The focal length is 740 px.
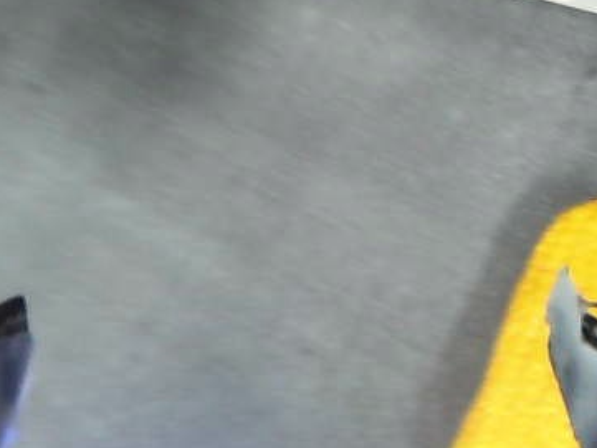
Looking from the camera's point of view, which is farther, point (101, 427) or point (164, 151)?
point (164, 151)

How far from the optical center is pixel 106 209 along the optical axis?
14.39 inches

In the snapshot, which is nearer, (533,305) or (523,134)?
(533,305)

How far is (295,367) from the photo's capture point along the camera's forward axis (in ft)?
1.023

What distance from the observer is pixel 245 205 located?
1.110ft

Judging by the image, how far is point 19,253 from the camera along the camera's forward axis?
378 millimetres

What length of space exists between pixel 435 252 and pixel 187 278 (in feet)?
0.370

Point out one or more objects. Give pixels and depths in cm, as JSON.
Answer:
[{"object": "corn", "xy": [533, 409], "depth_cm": 25.0}]

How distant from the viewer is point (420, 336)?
0.297m

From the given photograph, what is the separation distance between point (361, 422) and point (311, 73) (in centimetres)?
15.6

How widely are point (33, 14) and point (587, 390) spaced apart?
38.6cm

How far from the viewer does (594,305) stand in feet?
0.823

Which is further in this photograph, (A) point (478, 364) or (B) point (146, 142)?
(B) point (146, 142)

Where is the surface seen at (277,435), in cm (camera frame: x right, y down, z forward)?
(-0.9, 8.5, 30.7)

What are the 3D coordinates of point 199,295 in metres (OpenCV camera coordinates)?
(-0.044, 0.032, 0.336)

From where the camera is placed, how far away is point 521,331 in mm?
262

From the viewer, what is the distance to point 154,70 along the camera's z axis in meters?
0.377

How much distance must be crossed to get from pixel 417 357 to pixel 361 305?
31mm
